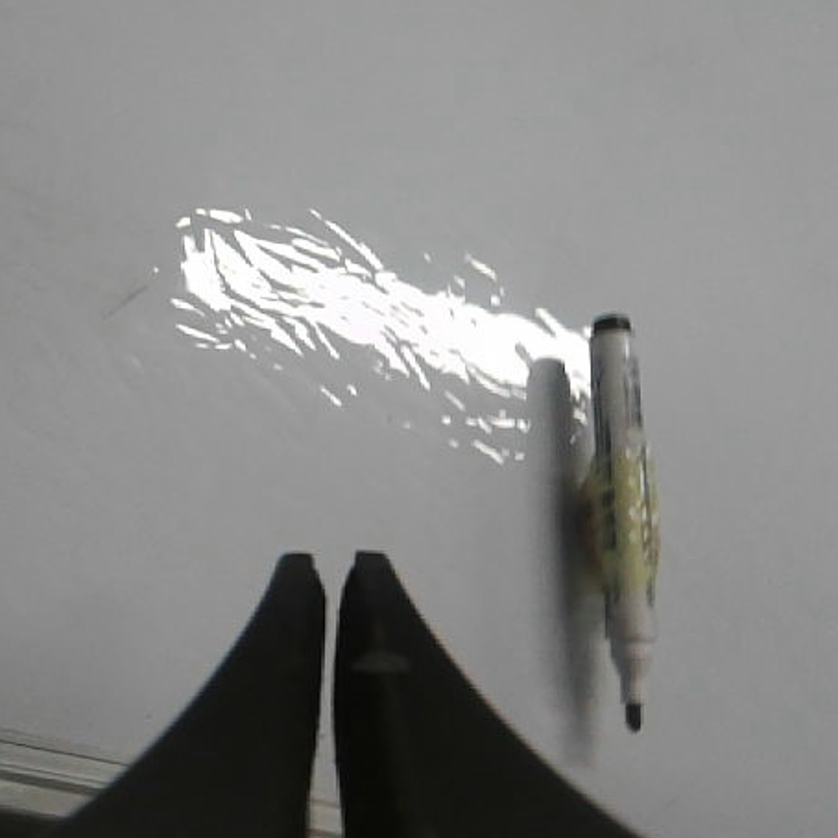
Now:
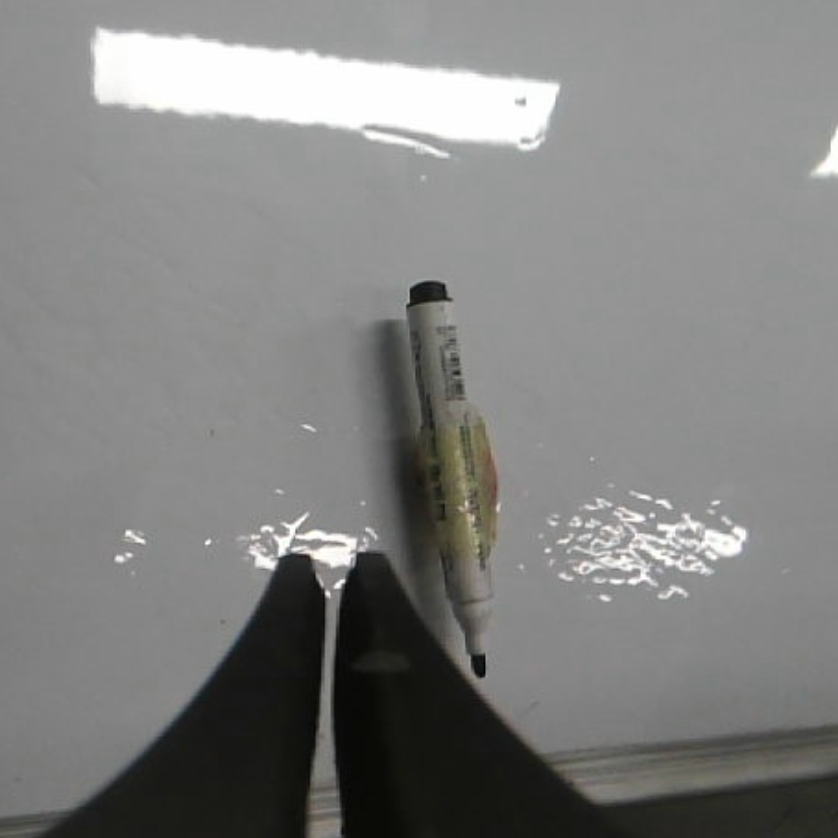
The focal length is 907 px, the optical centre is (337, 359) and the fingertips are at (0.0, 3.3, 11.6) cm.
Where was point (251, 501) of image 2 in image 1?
[421, 501]
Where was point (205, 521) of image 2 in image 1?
[373, 508]
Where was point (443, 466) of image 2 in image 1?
[618, 491]
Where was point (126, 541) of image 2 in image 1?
[299, 507]
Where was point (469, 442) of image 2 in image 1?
[645, 472]
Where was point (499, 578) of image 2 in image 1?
[663, 627]
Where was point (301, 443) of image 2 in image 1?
[471, 458]
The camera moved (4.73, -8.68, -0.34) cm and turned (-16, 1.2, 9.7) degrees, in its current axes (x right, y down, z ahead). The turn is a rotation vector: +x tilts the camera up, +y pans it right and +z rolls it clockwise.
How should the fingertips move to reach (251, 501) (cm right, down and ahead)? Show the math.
Same point in image 1: (421, 501)
Lens distortion: small
Without the rotation = (421, 501) rotated by (16, -1.2, -9.7) degrees = (403, 233)
Disparity in y = 233 - 501 = -268 px
Pixels from centre = 233 - 359 = -126 px
Depth = (focal length * move down - pixels from centre * move ahead) / disparity = (907 * (-8.68) - (-126) * (-0.34)) / (-268) = (-7872.76 - 42.84) / (-268) = -7915.6 / (-268) = 29.5 cm
Right of the camera = (x - centre x) * depth / focal length = (251 - 337) * 29.5 / 907 = -2.8 cm
Down from the camera = (y - centre y) * depth / focal length = (501 - 359) * 29.5 / 907 = 4.6 cm
From the fingertips = (right, down, depth) - fingertips = (-2.8, 4.6, 29.5) - (0.0, 3.3, 11.6) = (-2.8, 1.3, 17.9) cm
If I closed now, would that point be between the fingertips? no
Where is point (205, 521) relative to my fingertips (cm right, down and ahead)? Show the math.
Same point in image 1: (373, 508)
Lens distortion: small
Without the rotation = (373, 508) rotated by (16, -1.2, -9.7) degrees = (357, 248)
Disparity in y = 248 - 521 = -273 px
Pixels from centre = 248 - 359 = -111 px
Depth = (focal length * move down - pixels from centre * move ahead) / disparity = (907 * (-8.68) - (-111) * (-0.34)) / (-273) = (-7872.76 - 37.74) / (-273) = -7910.5 / (-273) = 29.0 cm
Right of the camera = (x - centre x) * depth / focal length = (205 - 337) * 29.0 / 907 = -4.2 cm
Down from the camera = (y - centre y) * depth / focal length = (521 - 359) * 29.0 / 907 = 5.2 cm
From the fingertips = (right, down, depth) - fingertips = (-4.2, 5.2, 29.0) - (0.0, 3.3, 11.6) = (-4.2, 1.9, 17.4) cm
If I closed now, would that point be between the fingertips? no
